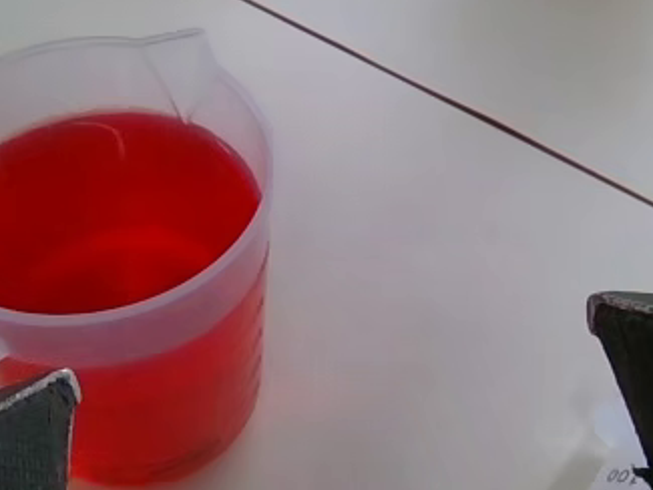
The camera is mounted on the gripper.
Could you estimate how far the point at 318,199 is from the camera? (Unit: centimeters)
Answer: 29.2 centimetres, roughly.
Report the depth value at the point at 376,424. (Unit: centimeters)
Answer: Around 24.0 centimetres.
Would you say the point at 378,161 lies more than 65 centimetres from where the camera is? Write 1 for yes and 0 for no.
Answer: 0
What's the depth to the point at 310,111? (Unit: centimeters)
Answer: The point at 310,111 sits about 32.3 centimetres away.
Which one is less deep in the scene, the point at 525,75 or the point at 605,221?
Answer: The point at 605,221, it seems.
